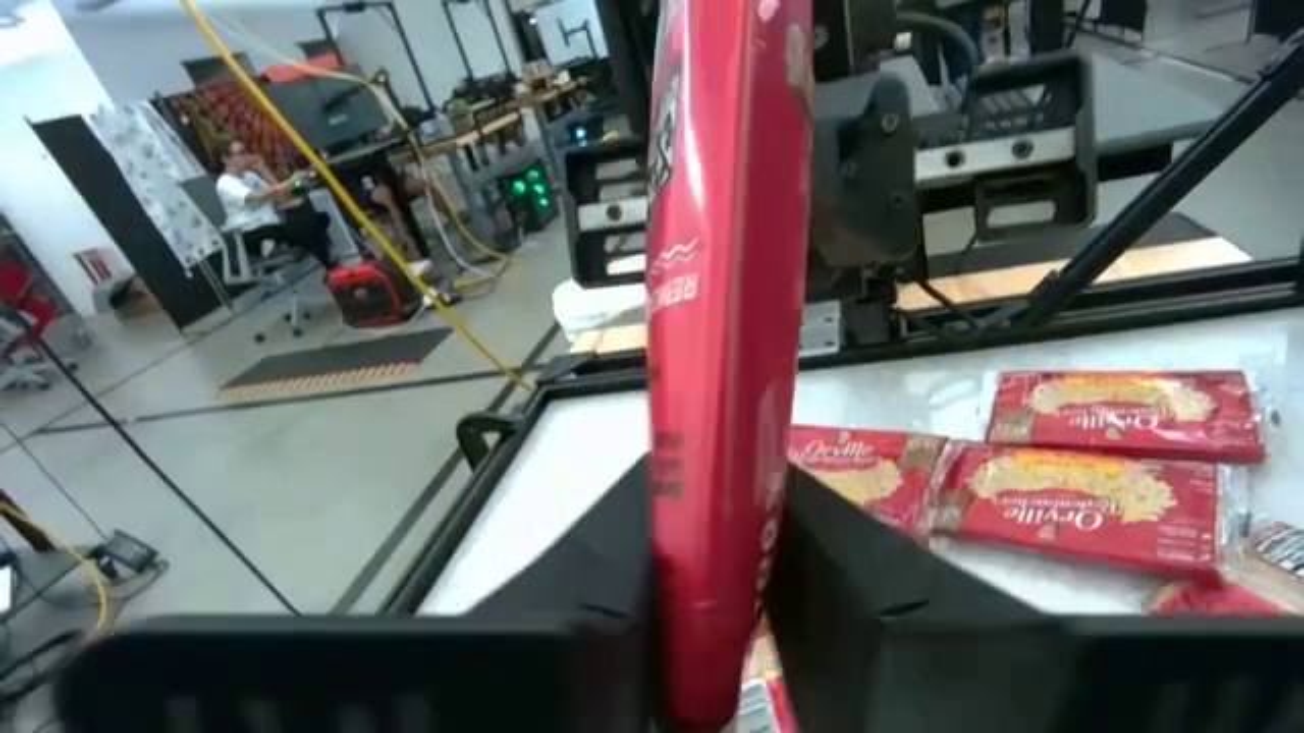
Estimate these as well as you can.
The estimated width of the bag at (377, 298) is fifty-one centimetres.
